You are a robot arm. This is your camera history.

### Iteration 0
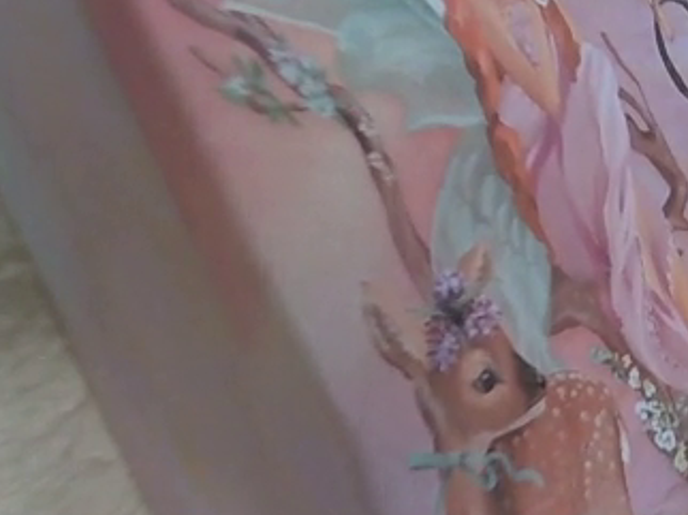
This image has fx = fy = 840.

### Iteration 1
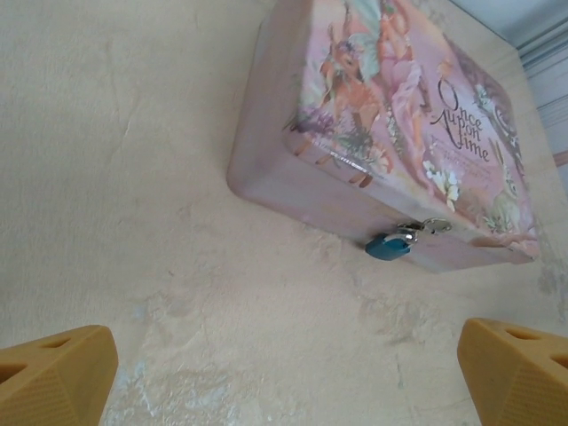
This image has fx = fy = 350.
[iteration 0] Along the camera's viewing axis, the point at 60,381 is 18 cm out.
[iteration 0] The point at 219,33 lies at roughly 11 cm from the camera.
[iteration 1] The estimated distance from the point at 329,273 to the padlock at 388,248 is 5 cm.
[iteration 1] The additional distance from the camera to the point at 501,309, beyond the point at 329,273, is 12 cm.
